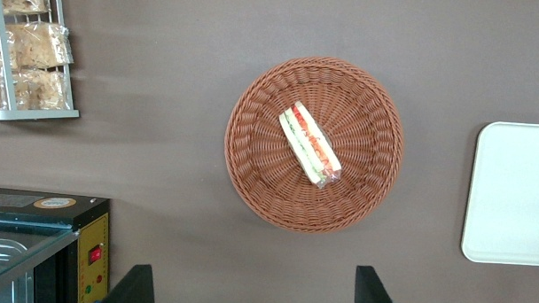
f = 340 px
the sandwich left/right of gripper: right
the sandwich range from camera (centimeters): 53.0
